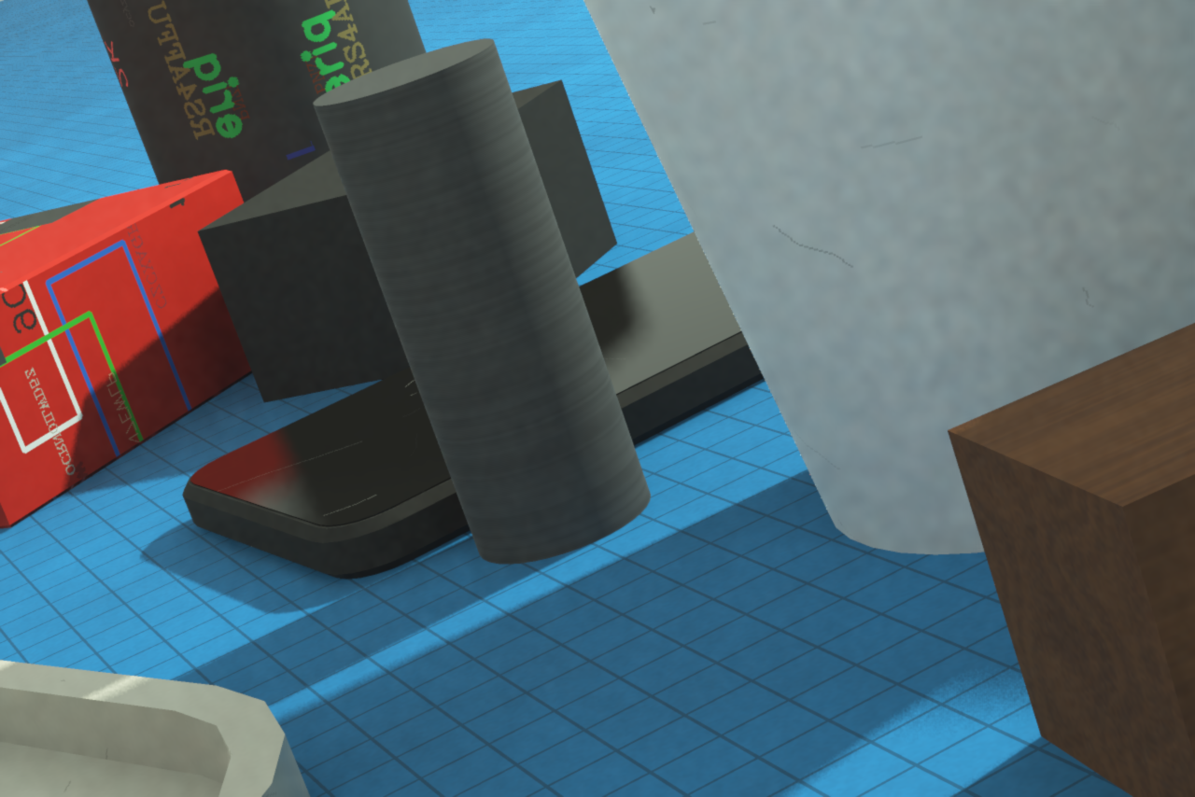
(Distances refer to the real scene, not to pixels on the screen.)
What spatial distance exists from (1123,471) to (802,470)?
12.5 cm

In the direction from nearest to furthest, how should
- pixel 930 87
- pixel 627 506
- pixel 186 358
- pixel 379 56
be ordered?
pixel 930 87, pixel 627 506, pixel 186 358, pixel 379 56

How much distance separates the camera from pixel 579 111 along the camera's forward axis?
2.143 feet

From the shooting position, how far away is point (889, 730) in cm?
23.8

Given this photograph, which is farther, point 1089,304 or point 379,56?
point 379,56

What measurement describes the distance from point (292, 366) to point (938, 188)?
0.22 meters

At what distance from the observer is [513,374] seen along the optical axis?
0.31 metres

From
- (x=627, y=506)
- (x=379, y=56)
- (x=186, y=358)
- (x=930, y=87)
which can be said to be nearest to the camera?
(x=930, y=87)

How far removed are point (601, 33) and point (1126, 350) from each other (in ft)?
0.23

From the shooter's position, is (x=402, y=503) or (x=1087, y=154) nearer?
(x=1087, y=154)

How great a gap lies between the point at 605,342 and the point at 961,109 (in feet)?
0.46

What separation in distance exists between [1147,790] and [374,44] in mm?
366

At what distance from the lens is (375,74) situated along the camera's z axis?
1.051 feet

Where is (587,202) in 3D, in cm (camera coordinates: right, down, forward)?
(-0.2, -3.9, 47.6)

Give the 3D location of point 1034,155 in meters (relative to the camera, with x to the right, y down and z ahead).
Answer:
(0.046, -0.025, 0.250)

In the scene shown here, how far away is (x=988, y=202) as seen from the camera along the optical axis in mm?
252

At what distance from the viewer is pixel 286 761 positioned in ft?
0.83

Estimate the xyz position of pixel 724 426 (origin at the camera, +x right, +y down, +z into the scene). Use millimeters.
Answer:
(18, 4, 348)

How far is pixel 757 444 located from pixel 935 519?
0.06 metres

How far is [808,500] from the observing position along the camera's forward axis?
307mm

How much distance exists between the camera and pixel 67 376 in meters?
0.44

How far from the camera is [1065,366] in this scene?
0.26 m
